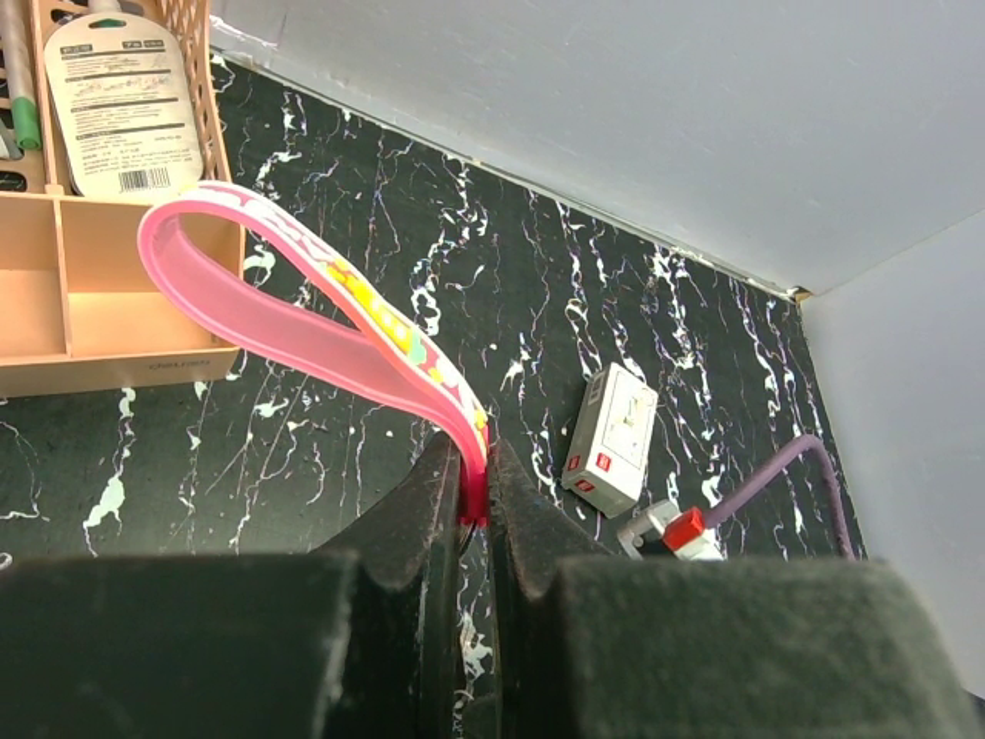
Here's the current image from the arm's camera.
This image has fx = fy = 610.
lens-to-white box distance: 18 inches
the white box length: 5 inches
